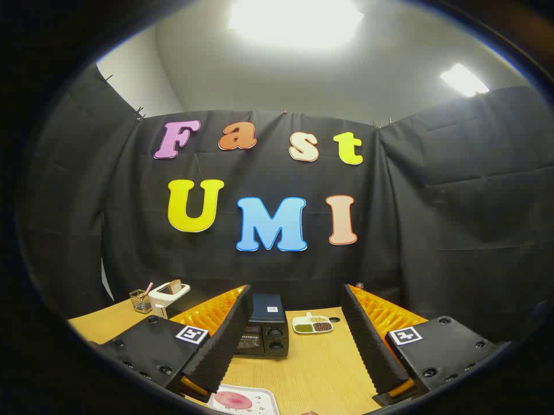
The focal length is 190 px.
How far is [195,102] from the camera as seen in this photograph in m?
1.706

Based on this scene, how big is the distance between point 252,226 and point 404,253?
0.801 meters

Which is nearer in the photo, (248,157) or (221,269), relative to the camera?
(221,269)

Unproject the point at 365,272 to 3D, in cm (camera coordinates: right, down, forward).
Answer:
(48.0, 41.2, 90.4)

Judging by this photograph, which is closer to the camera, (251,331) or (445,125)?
(251,331)

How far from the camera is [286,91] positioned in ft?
5.119

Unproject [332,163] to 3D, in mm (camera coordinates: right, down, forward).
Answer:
(333, -312, 1105)

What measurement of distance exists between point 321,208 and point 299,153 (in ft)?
1.363

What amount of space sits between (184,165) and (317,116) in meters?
1.000

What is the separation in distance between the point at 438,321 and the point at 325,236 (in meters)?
0.941

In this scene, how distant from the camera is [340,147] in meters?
1.152

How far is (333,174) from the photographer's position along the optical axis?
1082mm

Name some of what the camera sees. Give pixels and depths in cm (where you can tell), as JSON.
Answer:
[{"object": "white divided dish", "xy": [312, 324], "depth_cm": 61.1}, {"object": "wood-grain table", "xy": [315, 369]}, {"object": "white tray", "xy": [245, 400]}, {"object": "black boxy toaster oven", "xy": [267, 331], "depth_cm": 38.0}]

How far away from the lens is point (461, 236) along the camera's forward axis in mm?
485

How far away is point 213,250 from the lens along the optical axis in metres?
0.905

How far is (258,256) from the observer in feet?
3.000

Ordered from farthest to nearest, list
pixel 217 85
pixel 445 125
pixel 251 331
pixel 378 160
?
pixel 217 85, pixel 378 160, pixel 445 125, pixel 251 331

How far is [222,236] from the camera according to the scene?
0.929 meters
